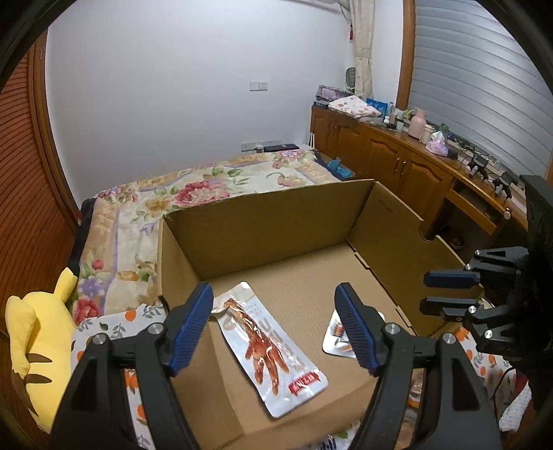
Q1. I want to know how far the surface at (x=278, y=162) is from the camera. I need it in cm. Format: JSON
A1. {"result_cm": 125}

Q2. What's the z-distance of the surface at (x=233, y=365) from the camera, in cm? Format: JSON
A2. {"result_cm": 21}

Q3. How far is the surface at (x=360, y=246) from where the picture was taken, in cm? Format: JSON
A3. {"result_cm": 34}

